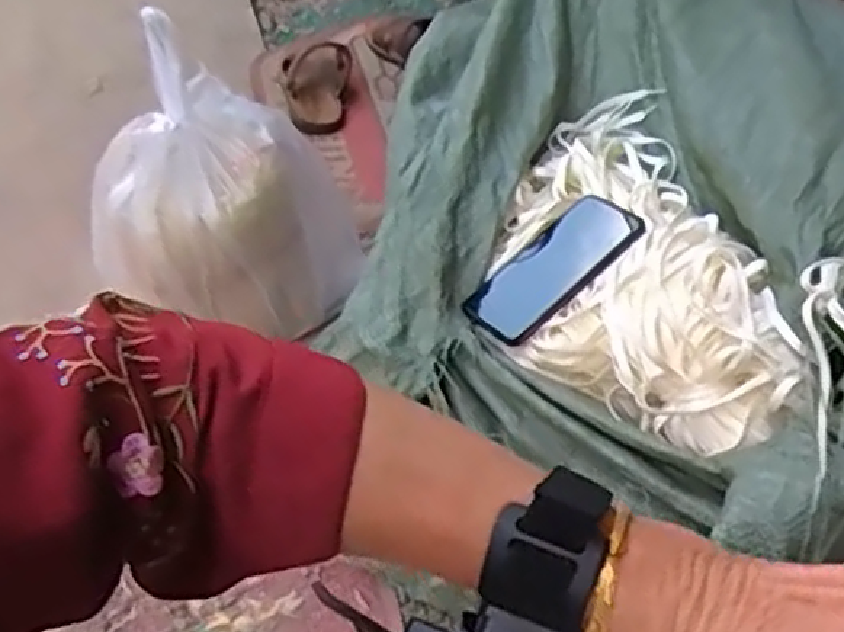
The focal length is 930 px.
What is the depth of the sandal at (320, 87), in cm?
139.4
